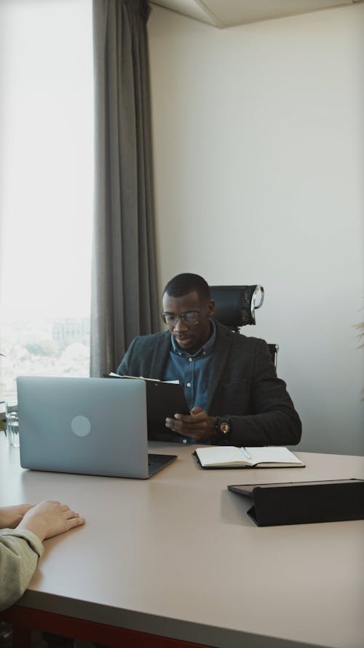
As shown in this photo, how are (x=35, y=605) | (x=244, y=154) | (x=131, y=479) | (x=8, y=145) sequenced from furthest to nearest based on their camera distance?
(x=244, y=154) → (x=8, y=145) → (x=131, y=479) → (x=35, y=605)

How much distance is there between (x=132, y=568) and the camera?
3.63 feet

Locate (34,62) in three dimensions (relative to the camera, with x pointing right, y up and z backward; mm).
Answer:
(-804, 1425, -3402)

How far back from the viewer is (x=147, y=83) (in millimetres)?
4020

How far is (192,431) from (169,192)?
2.36m

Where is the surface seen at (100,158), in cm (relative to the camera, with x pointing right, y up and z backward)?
(-46, 93, -351)

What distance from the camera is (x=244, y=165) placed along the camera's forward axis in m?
3.80

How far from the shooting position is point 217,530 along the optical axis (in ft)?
4.23

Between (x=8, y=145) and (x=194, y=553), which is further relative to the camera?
(x=8, y=145)

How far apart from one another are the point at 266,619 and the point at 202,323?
64.8 inches

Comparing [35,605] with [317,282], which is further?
[317,282]

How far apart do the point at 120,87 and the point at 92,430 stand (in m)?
2.60

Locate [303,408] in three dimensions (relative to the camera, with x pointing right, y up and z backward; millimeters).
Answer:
(714, -497, -3674)

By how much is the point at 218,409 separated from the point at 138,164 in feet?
6.49

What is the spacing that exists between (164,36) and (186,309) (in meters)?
2.34

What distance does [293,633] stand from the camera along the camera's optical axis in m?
0.89

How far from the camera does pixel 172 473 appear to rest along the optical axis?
1739 millimetres

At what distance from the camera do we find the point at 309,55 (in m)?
3.57

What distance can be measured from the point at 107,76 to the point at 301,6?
115 centimetres

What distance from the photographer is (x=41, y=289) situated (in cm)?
339

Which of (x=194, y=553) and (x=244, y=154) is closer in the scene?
(x=194, y=553)

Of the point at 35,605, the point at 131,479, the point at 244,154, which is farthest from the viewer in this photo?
the point at 244,154

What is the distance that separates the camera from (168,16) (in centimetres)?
397
